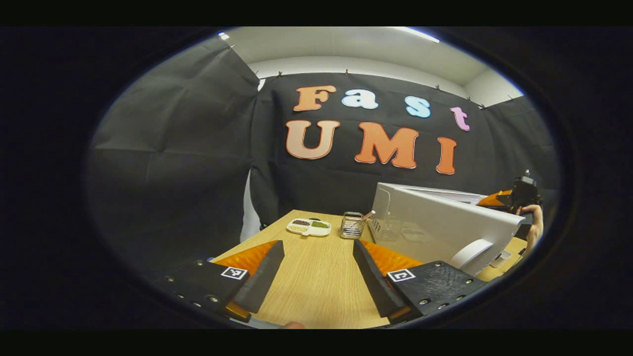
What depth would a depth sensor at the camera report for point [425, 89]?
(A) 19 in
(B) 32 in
(B) 32 in
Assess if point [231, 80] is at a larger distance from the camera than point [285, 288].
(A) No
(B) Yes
(B) Yes
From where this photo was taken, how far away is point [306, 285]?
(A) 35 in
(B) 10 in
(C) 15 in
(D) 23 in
(B) 10 in
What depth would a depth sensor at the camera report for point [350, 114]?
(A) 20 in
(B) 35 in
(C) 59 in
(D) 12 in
(B) 35 in
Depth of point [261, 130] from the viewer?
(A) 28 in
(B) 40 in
(B) 40 in
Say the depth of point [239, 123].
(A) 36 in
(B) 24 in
(A) 36 in
